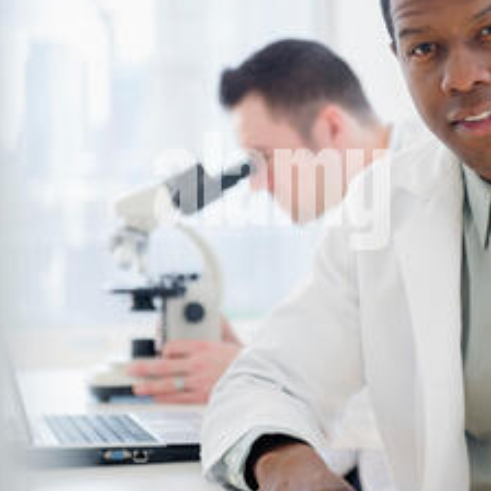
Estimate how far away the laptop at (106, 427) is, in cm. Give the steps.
Endpoints: (21, 416), (201, 416)
Actual size ~ 20.5 cm
Size in pixels = 201 - 21 = 180 px
Focal length ~ 930 px
Depth = focal length * actual size / size in pixels = 930 * 20.5 / 180 = 105.9 cm
